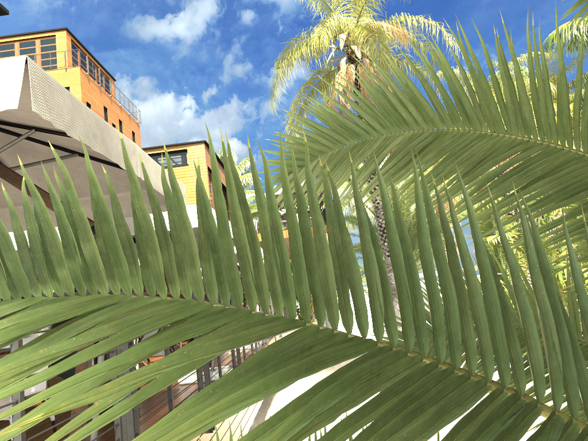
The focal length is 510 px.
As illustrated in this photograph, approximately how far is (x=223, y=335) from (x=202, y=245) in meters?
0.20

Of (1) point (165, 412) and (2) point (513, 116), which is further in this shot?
(1) point (165, 412)

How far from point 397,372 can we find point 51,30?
35.5m

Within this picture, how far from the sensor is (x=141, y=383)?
1.70 ft

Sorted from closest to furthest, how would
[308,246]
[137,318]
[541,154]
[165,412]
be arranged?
[137,318]
[308,246]
[541,154]
[165,412]

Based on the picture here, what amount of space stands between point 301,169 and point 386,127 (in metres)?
0.48

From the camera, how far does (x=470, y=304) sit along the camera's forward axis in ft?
1.97

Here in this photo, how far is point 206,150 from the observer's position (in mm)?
19976

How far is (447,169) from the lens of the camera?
1379mm

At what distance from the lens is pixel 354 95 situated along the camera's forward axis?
1.73 meters

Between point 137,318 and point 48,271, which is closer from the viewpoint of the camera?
point 137,318

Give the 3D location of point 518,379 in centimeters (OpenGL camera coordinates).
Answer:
(24, -18, -55)

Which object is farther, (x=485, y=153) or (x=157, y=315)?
(x=485, y=153)

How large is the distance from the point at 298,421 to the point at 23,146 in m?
3.73

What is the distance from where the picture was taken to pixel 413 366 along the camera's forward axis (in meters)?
0.55

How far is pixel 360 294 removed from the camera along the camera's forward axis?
627mm

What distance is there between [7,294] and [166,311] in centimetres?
29

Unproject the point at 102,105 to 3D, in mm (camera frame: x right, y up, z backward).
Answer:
(-11991, 6564, -31881)

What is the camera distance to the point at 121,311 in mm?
632

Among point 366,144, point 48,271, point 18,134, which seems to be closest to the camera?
point 48,271

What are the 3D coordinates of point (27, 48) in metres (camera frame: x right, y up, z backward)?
(-16.20, 9.86, -30.93)

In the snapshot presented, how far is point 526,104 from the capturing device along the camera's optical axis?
127 centimetres

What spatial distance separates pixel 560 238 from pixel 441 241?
0.58 m
